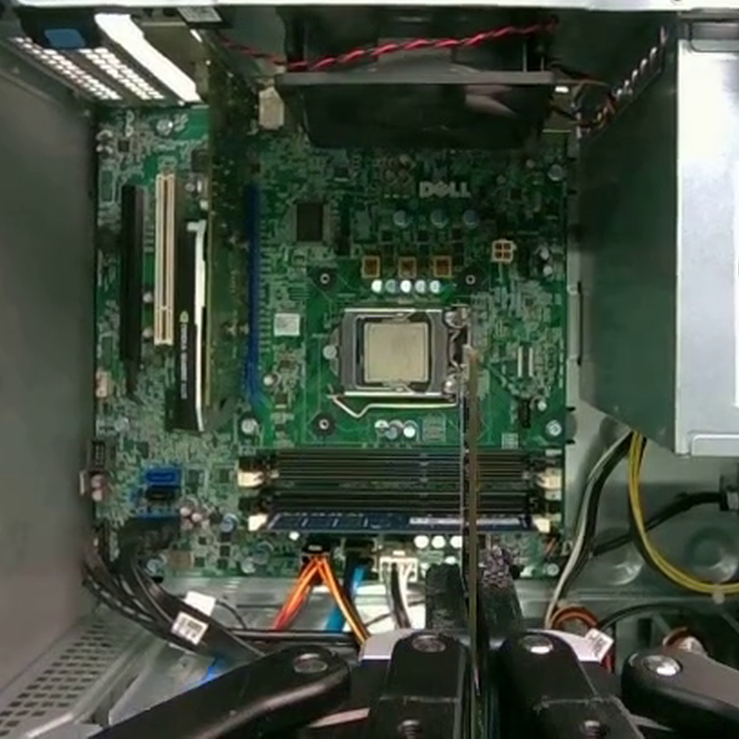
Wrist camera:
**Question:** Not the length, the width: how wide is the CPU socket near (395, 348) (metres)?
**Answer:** 0.056 m

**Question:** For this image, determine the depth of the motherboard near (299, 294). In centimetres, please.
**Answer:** 37.0 cm

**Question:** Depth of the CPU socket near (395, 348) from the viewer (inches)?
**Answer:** 14.4 in

